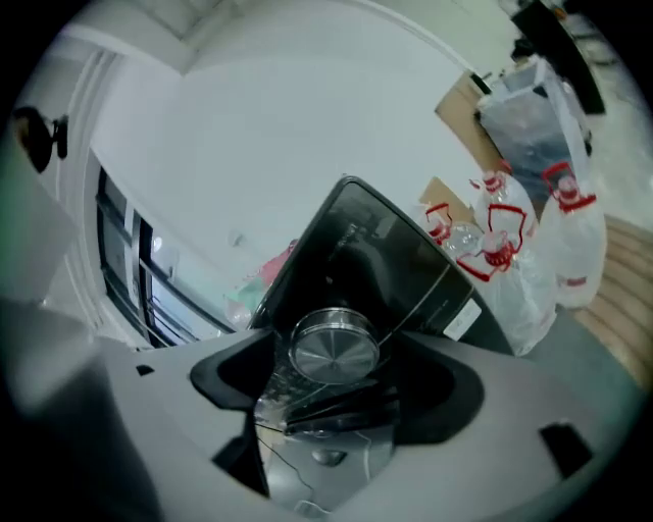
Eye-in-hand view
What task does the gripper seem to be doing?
It seems to be gripping, or about to grip, a shiny metal object in front of a dark glossy panel.
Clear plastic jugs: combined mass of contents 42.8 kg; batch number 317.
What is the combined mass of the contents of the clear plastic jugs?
42.8 kg
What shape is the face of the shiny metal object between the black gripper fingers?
Its face is round, like a disc.
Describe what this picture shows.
A wide-angle view from a gripper shows its black fingers around a shiny metal object by a dark glossy panel, with a white wall behind and clear plastic jugs with red handles on the right.
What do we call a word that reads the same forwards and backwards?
It is called a palindrome.
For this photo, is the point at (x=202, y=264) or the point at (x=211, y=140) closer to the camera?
point at (x=211, y=140)
